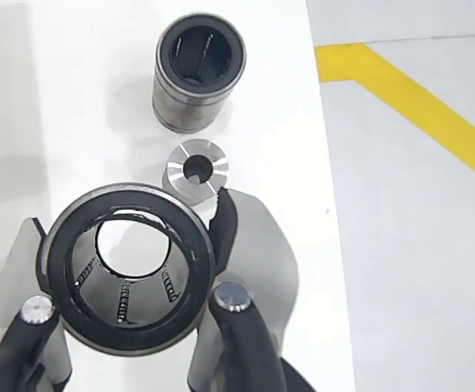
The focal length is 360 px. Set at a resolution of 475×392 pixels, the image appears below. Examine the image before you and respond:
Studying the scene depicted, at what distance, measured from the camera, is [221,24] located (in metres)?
0.209

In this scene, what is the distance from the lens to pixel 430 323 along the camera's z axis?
3.108 ft

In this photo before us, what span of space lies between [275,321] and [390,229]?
94.0cm

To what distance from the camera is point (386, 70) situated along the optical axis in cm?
102.0

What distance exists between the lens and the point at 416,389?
0.914 metres

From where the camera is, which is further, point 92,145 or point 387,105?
point 387,105

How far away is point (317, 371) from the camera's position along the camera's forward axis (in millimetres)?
271

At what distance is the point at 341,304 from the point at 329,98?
0.780 meters

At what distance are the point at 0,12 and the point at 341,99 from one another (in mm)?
858

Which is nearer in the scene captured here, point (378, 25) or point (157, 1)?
point (157, 1)

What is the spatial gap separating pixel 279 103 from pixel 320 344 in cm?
18.2

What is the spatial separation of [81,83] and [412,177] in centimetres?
91.5

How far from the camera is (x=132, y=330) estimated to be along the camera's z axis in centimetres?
9.4

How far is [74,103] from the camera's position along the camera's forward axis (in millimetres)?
251

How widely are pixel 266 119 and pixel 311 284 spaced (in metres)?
0.127

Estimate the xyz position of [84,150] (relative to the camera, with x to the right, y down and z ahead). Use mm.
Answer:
(-113, -35, 249)

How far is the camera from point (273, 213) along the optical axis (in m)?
0.276

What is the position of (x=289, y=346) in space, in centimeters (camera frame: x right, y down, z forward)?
(3.7, 11.1, 26.8)

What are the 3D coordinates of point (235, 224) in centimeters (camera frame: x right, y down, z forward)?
(-0.1, 0.8, 10.5)

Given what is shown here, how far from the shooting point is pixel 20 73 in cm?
24.4

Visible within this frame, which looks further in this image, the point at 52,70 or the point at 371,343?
the point at 371,343
